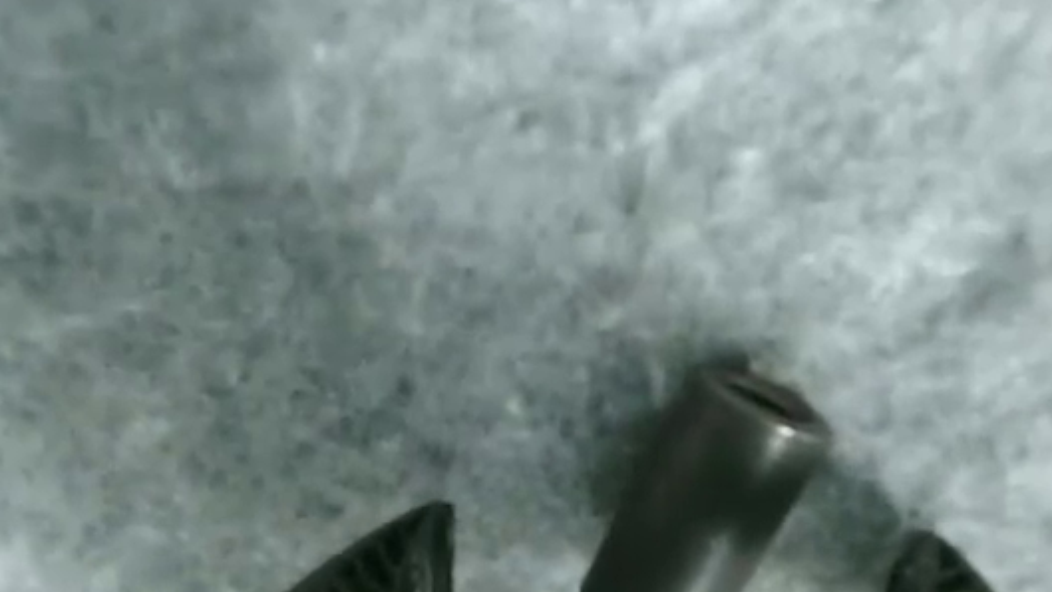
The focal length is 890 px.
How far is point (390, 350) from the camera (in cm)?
12.0
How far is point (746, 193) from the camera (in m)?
0.109
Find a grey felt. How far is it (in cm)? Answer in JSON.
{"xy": [299, 213], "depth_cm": 11.7}
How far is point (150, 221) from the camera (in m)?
0.120
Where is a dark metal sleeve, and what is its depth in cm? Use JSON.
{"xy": [728, 463], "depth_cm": 10.3}
